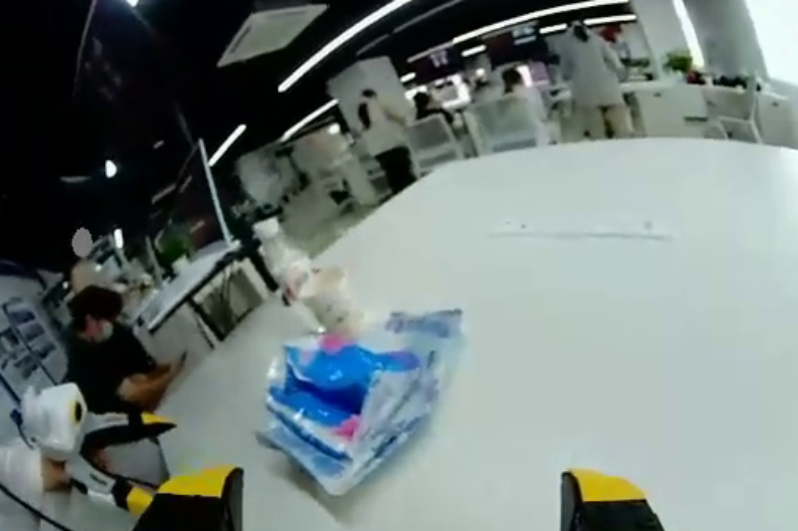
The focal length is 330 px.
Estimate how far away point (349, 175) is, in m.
4.023
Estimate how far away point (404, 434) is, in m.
0.252
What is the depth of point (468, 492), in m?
0.206
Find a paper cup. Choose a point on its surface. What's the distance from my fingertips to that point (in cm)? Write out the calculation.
Where the fingertips would meet: pixel (423, 450), depth ≈ 12.8 cm
Paper cup: pixel (324, 292), depth ≈ 38.6 cm
Forward = object depth - fingertip depth = 38.6 - 12.8 = 25.8 cm
Right of the fingertips ≈ -9.6 cm
Down from the fingertips ≈ -8.1 cm
Straight-line distance = sqrt(forward^2 + right^2 + down^2) = sqrt(25.8^2 + (-9.6)^2 + (-8.1)^2) = 28.7 cm
